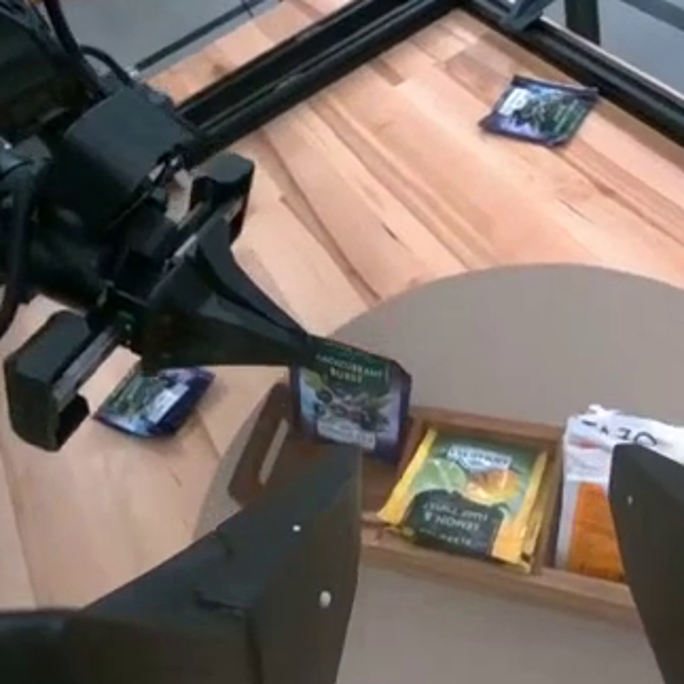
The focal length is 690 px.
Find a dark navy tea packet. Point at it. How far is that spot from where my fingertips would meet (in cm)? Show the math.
Where the fingertips would meet: pixel (497, 473), depth ≈ 10.9 cm
Dark navy tea packet: pixel (348, 401), depth ≈ 34.7 cm
Ahead = object depth - fingertip depth = 34.7 - 10.9 = 23.8 cm
Right of the fingertips ≈ -5.2 cm
Down from the fingertips ≈ 0.4 cm
Total distance = sqrt(ahead^2 + right^2 + down^2) = sqrt(23.8^2 + (-5.2)^2 + 0.4^2) = 24.4 cm
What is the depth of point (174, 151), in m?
0.292
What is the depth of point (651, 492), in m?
0.091
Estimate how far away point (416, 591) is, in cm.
36.1
